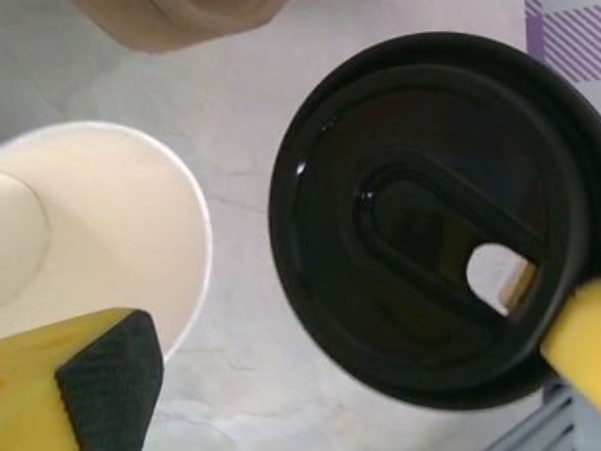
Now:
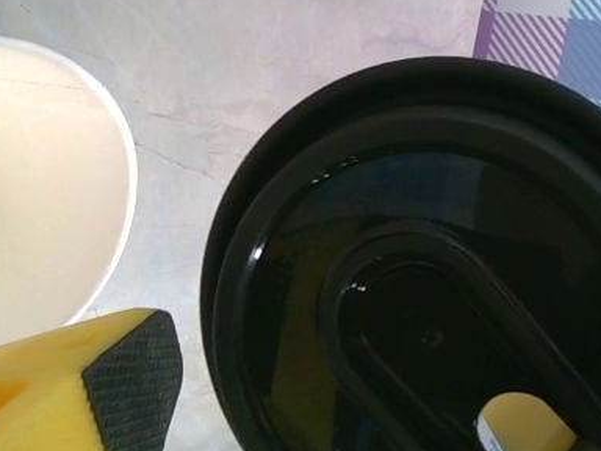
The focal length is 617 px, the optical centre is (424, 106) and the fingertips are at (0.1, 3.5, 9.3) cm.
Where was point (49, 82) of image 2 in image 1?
[127, 152]
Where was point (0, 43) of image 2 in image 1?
[81, 126]
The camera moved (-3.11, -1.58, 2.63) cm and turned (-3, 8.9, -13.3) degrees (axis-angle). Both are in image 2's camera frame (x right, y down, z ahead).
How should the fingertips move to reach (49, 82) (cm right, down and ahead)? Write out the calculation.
Same point in image 1: (127, 152)
Lens distortion: small
Corrected for the turn = (127, 152) rotated by (3, -8.9, 13.3) degrees = (0, 35)
Shift in x = 0 - 49 = -49 px
Pixels from centre = 0 - 424 = -424 px
Depth = (focal length * move right - pixels from centre * move ahead) / shift = (617 * (-3.11) - (-424) * 2.63) / (-49) = (-1918.87 - (-1115.12)) / (-49) = -803.75 / (-49) = 16.4 cm
Right of the camera = (x - centre x) * depth / focal length = (49 - 424) * 16.4 / 617 = -10.0 cm
Down from the camera = (y - centre y) * depth / focal length = (82 - 106) * 16.4 / 617 = -0.6 cm
From the fingertips = (right, down, depth) - fingertips = (-10.0, -0.6, 16.4) - (0.1, 3.5, 9.3) = (-10.1, -4.1, 7.1) cm
Would the fingertips close on that exact spot? no
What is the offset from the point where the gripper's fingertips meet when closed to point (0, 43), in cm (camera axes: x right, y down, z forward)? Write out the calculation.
Same point in image 1: (81, 126)
Lens distortion: small
Corrected for the turn = (81, 126) rotated by (3, -8.9, 13.3) degrees = (-49, -6)
Shift in x = -49 - 0 = -49 px
Pixels from centre = -49 - 424 = -473 px
Depth = (focal length * move right - pixels from centre * move ahead) / shift = (617 * (-3.11) - (-473) * 2.63) / (-49) = (-1918.87 - (-1243.99)) / (-49) = -674.88 / (-49) = 13.8 cm
Right of the camera ≈ -9.6 cm
Down from the camera ≈ -1.5 cm
From the fingertips = (right, down, depth) - fingertips = (-9.6, -1.5, 13.8) - (0.1, 3.5, 9.3) = (-9.7, -5.0, 4.5) cm
Would the fingertips close on that exact spot? no
